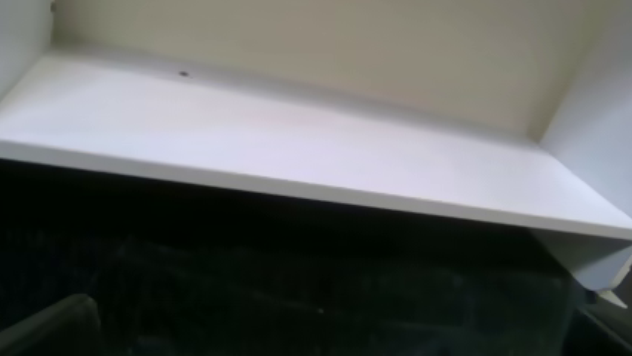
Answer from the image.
the spot at x=294, y=347 z-depth: 32.5 centimetres.
the spot at x=560, y=159 z-depth: 55.8 centimetres.
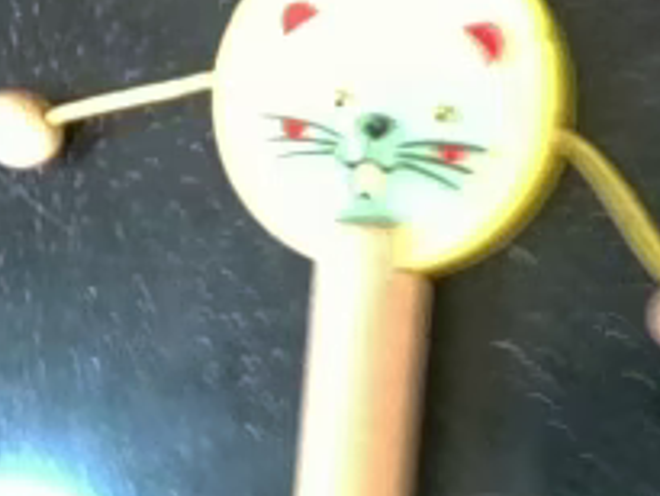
the spot at x=429, y=410 z-depth: 16.1 centimetres.
the spot at x=519, y=165 z-depth: 15.1 centimetres.
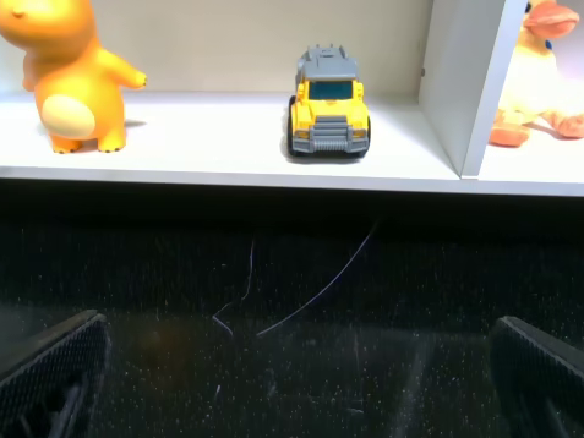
the spot at x=87, y=250 z-depth: 37.3 centimetres.
the spot at x=316, y=268 z-depth: 35.6 centimetres.
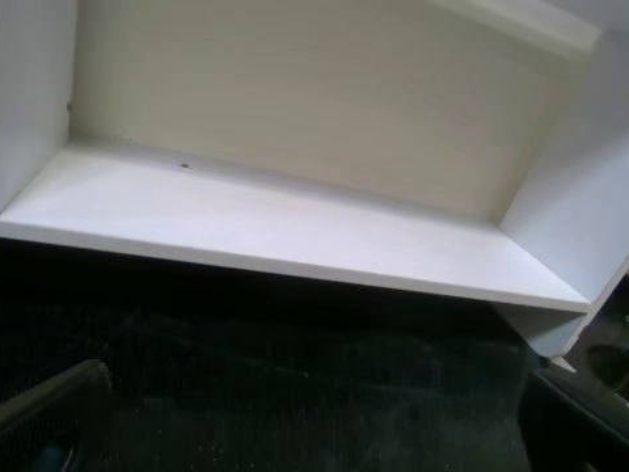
the spot at x=46, y=106 z-depth: 33.7 centimetres.
the spot at x=317, y=391 z-depth: 34.3 centimetres.
